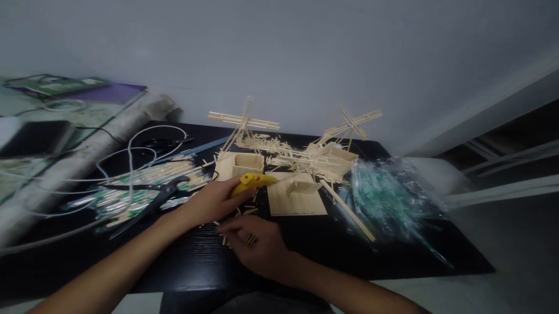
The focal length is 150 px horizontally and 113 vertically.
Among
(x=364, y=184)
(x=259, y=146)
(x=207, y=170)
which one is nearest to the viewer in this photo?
(x=207, y=170)

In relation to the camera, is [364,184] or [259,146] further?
[259,146]

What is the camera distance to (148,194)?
1.112ft

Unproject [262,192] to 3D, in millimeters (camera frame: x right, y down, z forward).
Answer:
(-50, 131, 418)

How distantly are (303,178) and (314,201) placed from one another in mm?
95

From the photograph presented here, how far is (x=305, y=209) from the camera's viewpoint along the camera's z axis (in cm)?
40.1

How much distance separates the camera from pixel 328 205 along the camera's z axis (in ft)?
1.42

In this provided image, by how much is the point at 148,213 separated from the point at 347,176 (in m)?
0.55

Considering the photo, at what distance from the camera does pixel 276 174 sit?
456mm

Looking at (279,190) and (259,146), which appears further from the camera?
(259,146)

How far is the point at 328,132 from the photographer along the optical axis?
0.53 meters

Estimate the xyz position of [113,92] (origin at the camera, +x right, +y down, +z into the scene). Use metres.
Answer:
(-0.622, -0.322, 0.524)

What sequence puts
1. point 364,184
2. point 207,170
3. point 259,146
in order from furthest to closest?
1. point 259,146
2. point 364,184
3. point 207,170

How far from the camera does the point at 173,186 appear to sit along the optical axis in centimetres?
34.8

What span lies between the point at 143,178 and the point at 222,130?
367 mm

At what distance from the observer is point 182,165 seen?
0.42 meters

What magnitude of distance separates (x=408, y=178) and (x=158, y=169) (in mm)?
805

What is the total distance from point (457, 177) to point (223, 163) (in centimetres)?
156.2

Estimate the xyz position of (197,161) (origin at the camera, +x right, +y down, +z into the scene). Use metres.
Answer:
(-0.256, 0.017, 0.453)

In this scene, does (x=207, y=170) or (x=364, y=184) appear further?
(x=364, y=184)

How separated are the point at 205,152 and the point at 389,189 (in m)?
0.58

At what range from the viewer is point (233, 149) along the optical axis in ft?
1.73

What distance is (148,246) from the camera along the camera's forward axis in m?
0.20
